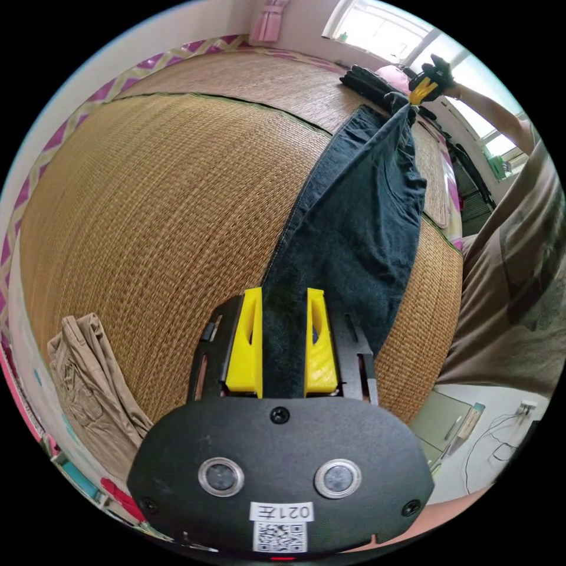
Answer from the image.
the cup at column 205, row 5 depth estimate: not found
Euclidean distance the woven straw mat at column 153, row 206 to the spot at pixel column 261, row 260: 24.5 cm
